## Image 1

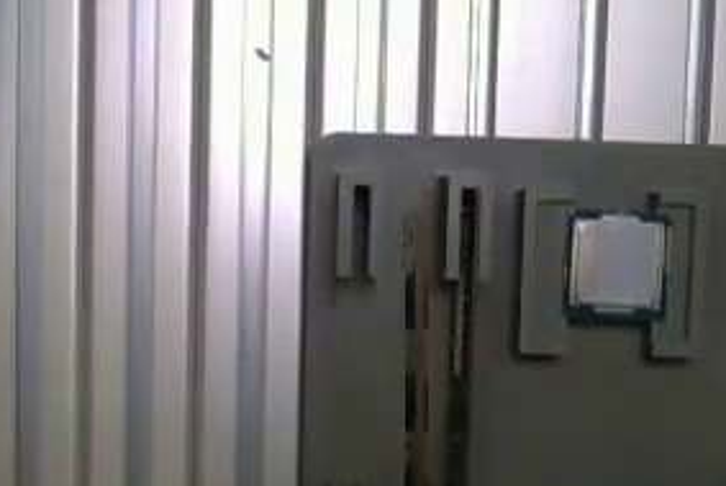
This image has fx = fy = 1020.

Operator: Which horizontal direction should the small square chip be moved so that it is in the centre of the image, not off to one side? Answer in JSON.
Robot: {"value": "left"}
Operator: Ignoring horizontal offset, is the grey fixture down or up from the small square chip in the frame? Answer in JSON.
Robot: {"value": "down"}
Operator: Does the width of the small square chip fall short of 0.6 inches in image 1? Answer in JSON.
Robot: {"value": false}
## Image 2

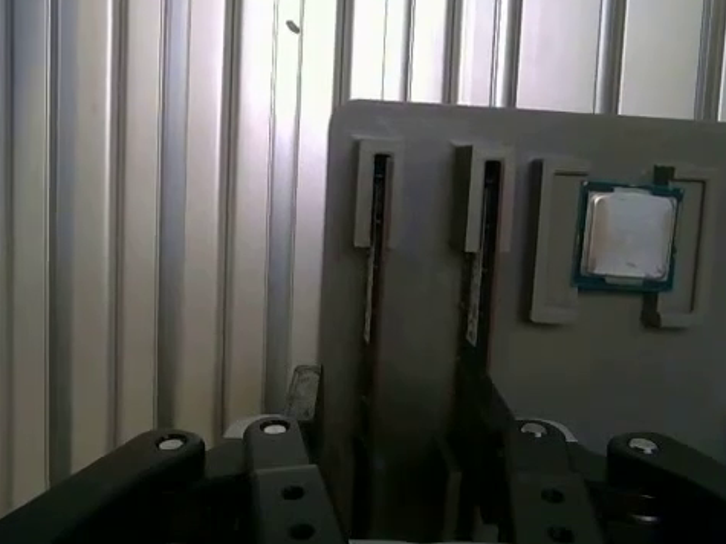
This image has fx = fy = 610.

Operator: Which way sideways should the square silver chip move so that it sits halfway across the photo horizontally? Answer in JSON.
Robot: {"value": "left"}
